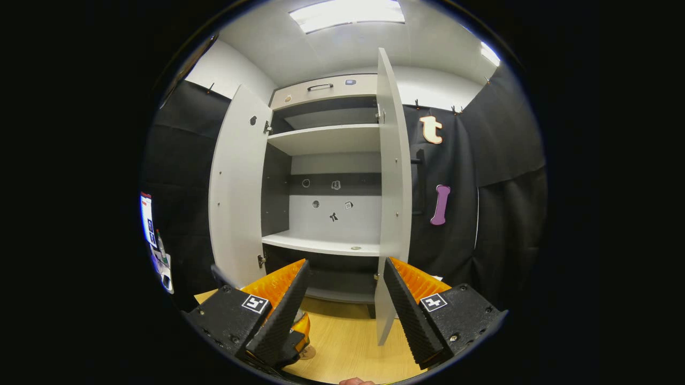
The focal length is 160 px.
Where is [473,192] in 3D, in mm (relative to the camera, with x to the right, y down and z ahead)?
(920, -100, 834)

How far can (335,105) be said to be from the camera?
556mm

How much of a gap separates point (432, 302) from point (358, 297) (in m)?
0.531

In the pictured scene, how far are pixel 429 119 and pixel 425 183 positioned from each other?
22.43 inches

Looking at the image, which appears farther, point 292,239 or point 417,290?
point 292,239

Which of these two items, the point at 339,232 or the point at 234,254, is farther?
the point at 339,232

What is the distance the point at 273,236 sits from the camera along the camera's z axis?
651mm

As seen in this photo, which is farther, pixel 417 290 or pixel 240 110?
pixel 240 110

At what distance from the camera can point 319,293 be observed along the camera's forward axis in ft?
1.713

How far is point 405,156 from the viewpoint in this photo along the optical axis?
0.670ft

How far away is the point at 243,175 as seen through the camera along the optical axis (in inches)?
19.25

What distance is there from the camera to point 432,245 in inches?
36.34

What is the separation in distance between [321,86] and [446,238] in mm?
1222

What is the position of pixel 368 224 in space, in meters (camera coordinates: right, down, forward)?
(0.127, 0.107, 0.797)

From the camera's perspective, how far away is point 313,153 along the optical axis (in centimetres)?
81.1

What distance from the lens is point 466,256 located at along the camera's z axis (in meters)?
0.850

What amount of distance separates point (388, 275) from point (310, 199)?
77.5 cm
